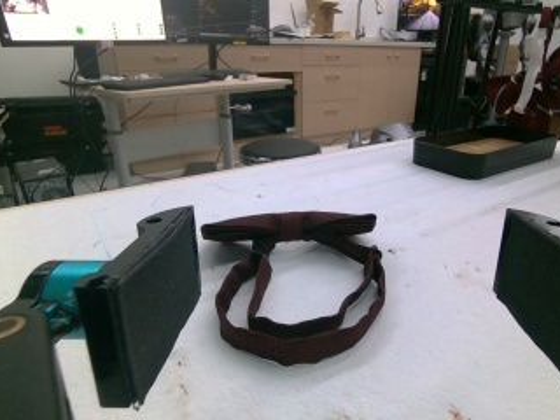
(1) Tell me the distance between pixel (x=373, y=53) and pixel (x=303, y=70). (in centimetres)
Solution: 68.4
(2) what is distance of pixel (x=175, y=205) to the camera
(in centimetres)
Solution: 36.6
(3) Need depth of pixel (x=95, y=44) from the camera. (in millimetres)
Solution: 1533
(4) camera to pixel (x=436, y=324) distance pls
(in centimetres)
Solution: 19.7
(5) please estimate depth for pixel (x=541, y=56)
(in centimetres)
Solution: 47.6
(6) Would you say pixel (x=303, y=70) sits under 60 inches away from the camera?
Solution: no
